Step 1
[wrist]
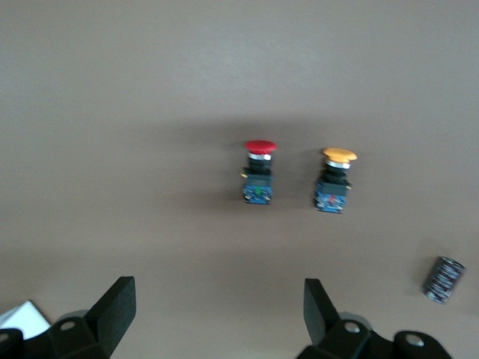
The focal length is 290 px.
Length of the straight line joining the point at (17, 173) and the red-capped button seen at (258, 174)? about 13.1 in
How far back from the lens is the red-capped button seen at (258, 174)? about 14.3 in
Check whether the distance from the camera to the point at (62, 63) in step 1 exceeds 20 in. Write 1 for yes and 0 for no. 0
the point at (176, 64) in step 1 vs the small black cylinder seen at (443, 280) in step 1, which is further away the small black cylinder seen at (443, 280) in step 1
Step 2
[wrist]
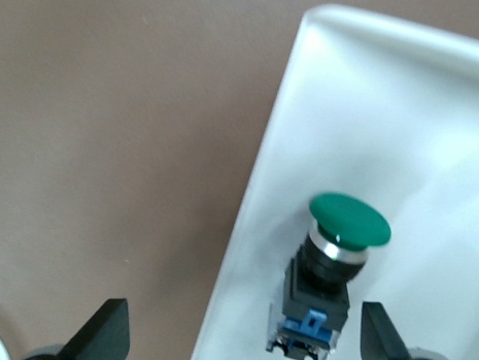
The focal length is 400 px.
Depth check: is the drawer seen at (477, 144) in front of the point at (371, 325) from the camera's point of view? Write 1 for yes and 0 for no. 0
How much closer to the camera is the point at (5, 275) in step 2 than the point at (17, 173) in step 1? 2.7 in
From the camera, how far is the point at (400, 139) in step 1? about 14.7 in
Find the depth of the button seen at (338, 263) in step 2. about 7.2 in
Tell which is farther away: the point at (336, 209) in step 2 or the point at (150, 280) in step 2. the point at (150, 280) in step 2
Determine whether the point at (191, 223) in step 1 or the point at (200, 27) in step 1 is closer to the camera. the point at (200, 27) in step 1
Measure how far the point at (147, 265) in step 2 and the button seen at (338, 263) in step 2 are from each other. about 6.9 in
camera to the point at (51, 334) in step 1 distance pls about 4.0 in
